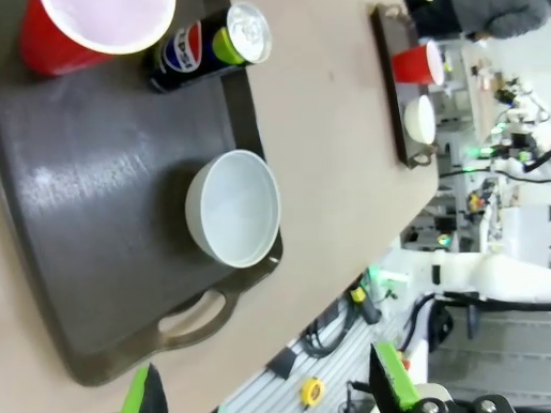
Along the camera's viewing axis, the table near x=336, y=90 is 635 mm out.
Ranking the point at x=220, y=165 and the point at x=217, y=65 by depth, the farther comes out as the point at x=220, y=165.
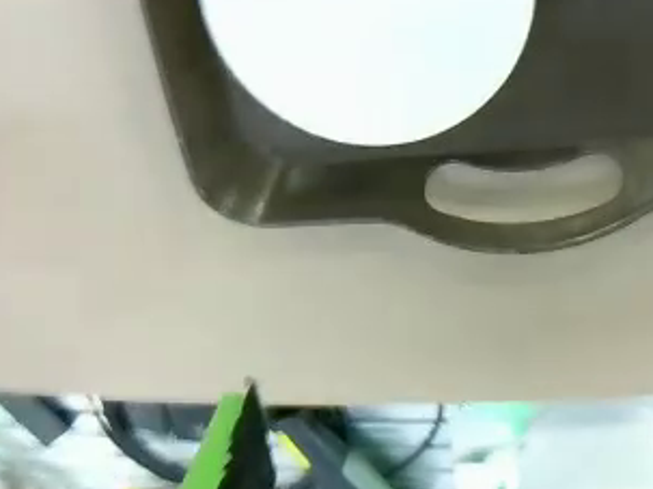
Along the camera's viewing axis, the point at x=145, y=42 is 343 mm out.
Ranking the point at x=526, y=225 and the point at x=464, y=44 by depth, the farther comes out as the point at x=526, y=225.
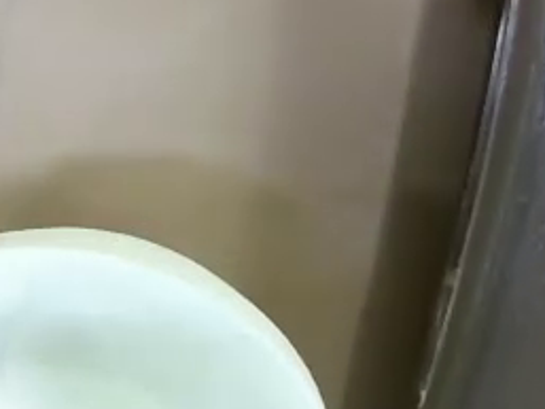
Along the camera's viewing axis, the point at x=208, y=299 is 126 mm out.
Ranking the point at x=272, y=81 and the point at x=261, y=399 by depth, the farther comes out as the point at x=272, y=81.
